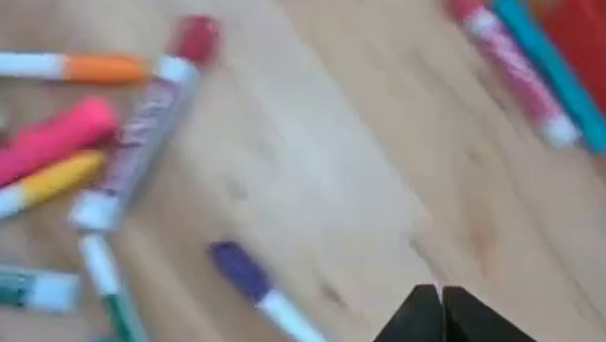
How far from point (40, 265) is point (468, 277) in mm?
223

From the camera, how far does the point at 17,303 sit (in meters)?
0.256

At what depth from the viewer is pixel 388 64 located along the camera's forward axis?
31.7 cm

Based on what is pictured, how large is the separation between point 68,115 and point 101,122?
0.047 feet

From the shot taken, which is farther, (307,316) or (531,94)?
(531,94)

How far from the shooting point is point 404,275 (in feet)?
0.967

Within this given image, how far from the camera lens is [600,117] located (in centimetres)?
31.1

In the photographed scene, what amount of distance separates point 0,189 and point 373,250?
0.183 meters

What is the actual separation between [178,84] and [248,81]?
0.039m

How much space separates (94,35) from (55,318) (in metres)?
0.143

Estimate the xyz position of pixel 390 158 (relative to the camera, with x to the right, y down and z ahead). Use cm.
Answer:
(5.1, -0.7, 30.6)

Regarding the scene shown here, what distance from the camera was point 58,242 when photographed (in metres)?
0.277

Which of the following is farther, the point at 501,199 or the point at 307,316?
the point at 501,199

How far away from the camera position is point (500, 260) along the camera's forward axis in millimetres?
303

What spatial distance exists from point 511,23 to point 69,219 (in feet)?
0.881

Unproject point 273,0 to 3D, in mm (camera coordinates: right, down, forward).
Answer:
(-15, -95, 314)

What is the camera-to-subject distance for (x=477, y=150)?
0.314 meters

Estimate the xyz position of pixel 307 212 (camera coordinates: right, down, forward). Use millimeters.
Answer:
(4, 23, 295)

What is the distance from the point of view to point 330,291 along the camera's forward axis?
0.288 metres

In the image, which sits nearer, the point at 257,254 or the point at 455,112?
the point at 257,254

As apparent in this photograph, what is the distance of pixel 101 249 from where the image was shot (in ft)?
0.893
